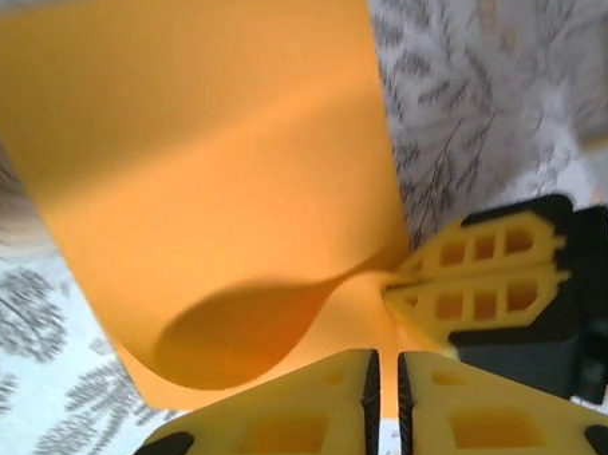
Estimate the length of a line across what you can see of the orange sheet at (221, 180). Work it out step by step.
True size ≈ 10.0 cm
Endpoints: (46, 223), (387, 140)
Size in pixels = √((387 - 46)² + (223 - 140)²) = 351 px
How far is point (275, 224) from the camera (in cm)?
15.5
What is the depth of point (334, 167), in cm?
16.4
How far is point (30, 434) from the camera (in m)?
0.121
